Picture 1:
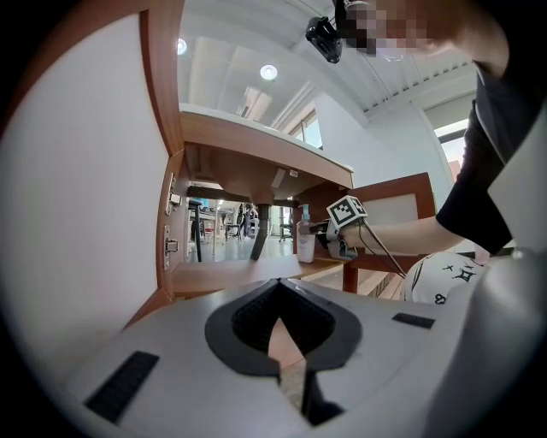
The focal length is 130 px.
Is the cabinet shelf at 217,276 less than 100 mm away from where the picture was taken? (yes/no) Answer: No
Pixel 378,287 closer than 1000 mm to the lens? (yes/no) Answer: Yes
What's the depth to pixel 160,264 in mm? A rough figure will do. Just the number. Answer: 128
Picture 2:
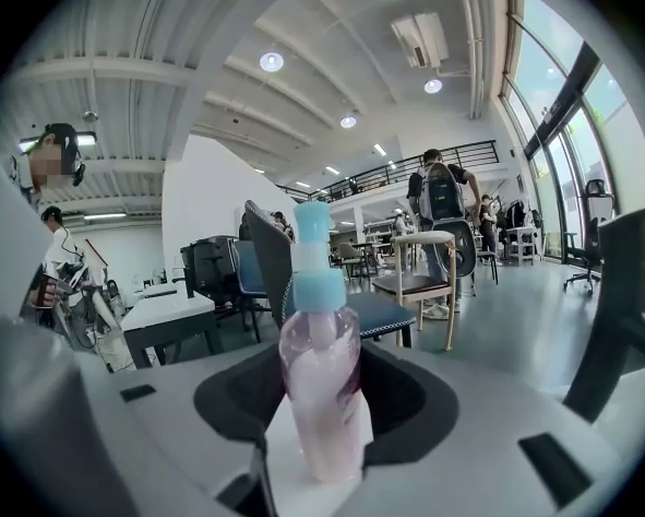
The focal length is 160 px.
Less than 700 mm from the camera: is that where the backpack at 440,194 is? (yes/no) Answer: No
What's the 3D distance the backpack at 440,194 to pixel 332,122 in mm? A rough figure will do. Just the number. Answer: 6520
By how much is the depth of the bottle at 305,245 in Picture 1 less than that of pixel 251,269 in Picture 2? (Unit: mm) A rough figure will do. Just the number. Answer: 781
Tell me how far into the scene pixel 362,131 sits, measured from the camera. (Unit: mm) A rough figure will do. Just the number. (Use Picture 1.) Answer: 2096
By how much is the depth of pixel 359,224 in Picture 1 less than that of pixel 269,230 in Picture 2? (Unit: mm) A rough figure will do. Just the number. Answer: 91
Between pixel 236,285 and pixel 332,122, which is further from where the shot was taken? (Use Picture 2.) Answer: pixel 332,122
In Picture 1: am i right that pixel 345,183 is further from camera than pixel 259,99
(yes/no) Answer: No
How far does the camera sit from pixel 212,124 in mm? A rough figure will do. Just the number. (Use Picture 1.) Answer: 210
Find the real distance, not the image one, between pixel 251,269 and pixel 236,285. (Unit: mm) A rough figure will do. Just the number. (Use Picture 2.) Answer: 433
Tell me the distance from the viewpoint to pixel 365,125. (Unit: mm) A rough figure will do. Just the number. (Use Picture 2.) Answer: 5307
